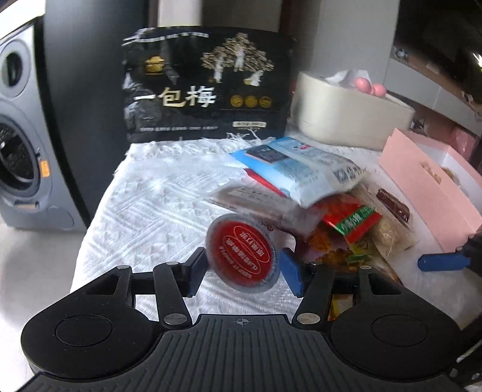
line length the blue-and-white packet at (297, 169) to the black bag at (208, 84) (inches) ... 7
Distance (the red-lidded cup at (241, 252), the bare white cloth at (151, 217)) (inches) ... 4
the black bag vs the red-lidded cup nearer camera ... red-lidded cup
